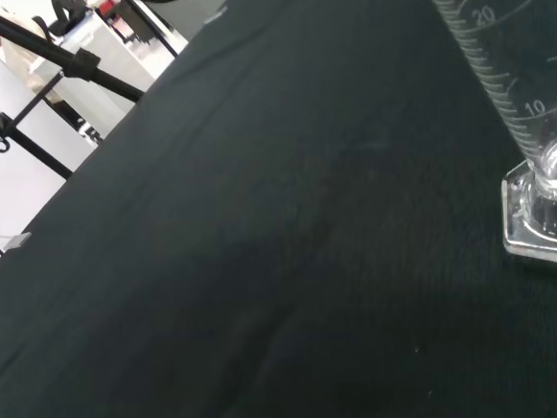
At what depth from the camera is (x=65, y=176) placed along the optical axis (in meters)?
1.083

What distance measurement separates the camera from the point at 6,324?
46.1 cm

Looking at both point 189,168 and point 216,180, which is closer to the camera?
point 216,180

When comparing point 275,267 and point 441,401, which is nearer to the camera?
point 441,401

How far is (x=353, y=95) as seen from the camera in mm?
346

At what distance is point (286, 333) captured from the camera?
231 mm

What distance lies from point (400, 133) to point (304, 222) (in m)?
0.063

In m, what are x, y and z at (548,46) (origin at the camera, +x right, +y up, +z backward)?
(0.065, 0.039, -0.141)

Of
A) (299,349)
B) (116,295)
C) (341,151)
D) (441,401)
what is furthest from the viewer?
(116,295)

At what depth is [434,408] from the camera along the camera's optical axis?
166 mm

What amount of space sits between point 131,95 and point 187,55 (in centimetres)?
9.7

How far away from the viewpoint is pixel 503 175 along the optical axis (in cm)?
21.4

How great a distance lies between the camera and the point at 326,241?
0.846 feet

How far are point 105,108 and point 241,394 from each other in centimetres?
302.6

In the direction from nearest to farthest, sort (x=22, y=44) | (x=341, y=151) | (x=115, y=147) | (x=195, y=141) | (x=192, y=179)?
(x=341, y=151) → (x=192, y=179) → (x=195, y=141) → (x=115, y=147) → (x=22, y=44)

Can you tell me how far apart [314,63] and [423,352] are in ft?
0.952

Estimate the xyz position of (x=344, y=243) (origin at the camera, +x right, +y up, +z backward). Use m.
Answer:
(0.028, -0.015, -0.247)

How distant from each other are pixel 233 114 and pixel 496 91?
0.332m

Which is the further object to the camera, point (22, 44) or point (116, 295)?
point (22, 44)

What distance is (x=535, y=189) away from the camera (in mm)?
186

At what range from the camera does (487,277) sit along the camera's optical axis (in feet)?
0.610

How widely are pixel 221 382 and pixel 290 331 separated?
0.035 m

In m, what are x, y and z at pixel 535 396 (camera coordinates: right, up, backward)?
(0.065, -0.047, -0.150)
